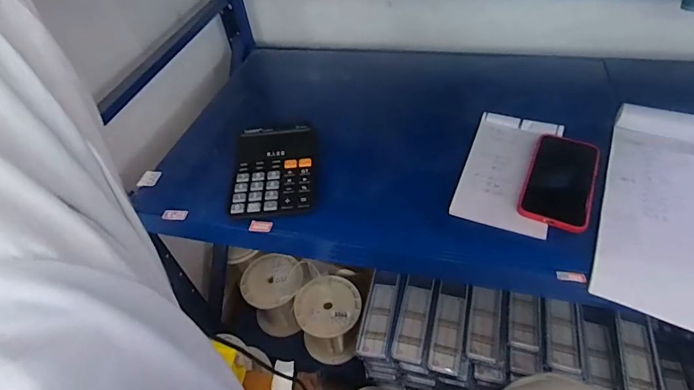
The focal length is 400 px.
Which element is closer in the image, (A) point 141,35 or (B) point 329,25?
(A) point 141,35

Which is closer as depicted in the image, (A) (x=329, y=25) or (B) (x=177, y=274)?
(B) (x=177, y=274)

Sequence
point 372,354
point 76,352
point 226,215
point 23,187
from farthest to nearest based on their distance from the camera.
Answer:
point 372,354 → point 226,215 → point 23,187 → point 76,352

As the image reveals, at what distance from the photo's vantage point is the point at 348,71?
738 millimetres

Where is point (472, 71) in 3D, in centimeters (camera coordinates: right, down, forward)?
(23.8, -23.4, 75.3)

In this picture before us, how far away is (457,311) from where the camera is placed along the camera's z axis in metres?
0.758

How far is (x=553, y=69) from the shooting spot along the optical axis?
75.4 centimetres

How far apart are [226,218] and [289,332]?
544 millimetres

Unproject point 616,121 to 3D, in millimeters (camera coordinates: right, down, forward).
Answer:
(399, -109, 586)

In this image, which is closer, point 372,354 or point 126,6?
point 126,6

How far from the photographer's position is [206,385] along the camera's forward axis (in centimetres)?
16.8

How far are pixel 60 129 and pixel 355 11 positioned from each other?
2.594 ft

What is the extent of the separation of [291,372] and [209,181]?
12.25 inches

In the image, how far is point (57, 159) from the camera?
7.31 inches

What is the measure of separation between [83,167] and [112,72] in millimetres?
506

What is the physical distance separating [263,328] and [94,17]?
713 millimetres

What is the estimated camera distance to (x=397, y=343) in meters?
0.728

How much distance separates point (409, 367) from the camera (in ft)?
2.312

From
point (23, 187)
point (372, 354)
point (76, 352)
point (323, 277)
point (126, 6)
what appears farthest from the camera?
point (323, 277)

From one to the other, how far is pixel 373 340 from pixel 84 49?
662 millimetres

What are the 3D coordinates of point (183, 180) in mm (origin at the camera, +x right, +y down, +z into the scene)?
(-250, -23, 606)

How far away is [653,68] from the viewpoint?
682 millimetres

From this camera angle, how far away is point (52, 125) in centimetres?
19.0
